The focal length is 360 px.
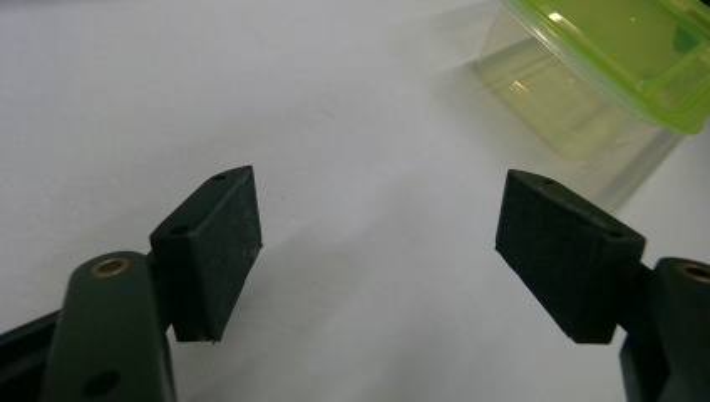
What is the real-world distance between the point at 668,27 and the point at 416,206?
0.609ft

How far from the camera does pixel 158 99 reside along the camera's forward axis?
14.3 centimetres

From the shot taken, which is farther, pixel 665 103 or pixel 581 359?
pixel 665 103

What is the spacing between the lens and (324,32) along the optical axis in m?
0.19

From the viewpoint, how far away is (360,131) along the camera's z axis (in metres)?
0.17

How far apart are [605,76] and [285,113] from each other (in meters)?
0.14

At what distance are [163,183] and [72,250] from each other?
3.3 centimetres

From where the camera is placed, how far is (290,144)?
150 mm

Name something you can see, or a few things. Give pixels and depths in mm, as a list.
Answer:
- container (586, 101): 179 mm

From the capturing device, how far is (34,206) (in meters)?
0.11

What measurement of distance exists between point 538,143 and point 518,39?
56mm

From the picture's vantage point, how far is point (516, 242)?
98 mm

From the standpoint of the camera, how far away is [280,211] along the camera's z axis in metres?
0.13

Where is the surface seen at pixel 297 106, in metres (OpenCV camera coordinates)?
(-0.026, -0.042, 0.162)

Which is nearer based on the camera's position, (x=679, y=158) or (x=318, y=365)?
(x=318, y=365)

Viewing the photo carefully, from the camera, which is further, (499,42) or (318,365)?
(499,42)

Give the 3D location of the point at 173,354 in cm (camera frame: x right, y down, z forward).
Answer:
(-5.1, 4.3, 10.1)

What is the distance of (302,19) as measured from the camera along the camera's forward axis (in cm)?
19.4
